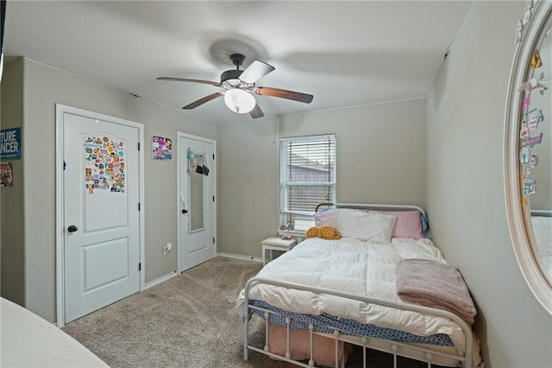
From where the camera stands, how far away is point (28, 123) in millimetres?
2156

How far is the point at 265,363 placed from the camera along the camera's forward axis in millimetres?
1821

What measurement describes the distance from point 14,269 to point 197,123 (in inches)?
106

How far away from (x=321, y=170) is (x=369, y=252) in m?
1.62

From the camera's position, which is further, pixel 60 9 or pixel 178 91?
pixel 178 91

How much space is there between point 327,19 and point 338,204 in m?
2.42

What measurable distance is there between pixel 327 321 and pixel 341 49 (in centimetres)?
203

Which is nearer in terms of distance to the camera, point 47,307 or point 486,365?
point 486,365

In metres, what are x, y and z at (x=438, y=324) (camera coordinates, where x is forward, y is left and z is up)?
(1.33, -0.87, -0.75)

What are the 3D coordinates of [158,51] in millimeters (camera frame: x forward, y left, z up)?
(2039, 970, 1091)

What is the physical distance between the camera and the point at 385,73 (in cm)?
249

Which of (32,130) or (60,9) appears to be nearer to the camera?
(60,9)

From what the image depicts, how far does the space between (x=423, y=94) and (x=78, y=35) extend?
11.5 ft

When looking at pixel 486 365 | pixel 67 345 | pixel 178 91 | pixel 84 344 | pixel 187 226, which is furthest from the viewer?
pixel 187 226

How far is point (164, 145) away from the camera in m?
3.39

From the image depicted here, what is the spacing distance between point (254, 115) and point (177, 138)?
1532 millimetres

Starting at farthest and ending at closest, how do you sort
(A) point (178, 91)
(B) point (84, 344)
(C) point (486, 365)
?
(A) point (178, 91), (B) point (84, 344), (C) point (486, 365)

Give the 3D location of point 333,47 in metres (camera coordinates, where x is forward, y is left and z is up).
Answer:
(2.00, -0.46, 1.10)

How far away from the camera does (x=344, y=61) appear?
2223 mm

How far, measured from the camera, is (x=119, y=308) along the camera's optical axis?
2643 mm

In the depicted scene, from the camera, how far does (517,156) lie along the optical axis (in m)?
0.99

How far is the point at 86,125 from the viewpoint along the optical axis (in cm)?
256

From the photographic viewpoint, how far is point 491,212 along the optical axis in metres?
1.24
